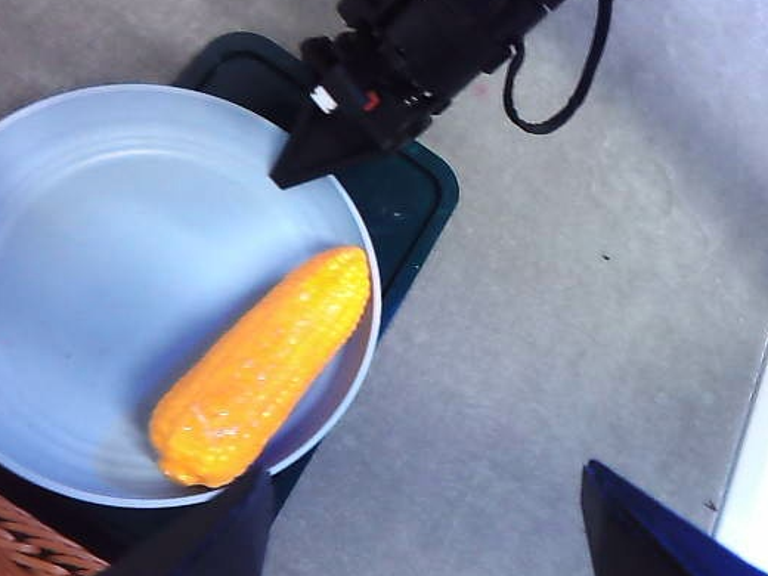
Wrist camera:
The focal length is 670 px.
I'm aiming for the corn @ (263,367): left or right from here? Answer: Left
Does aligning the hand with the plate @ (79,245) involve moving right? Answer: Nope
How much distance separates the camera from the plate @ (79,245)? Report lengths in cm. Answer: Approximately 32.5 cm
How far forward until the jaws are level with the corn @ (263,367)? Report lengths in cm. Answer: Approximately 16.7 cm
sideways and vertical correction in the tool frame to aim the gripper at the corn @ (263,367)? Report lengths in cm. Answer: 7.5 cm left; 5.3 cm down
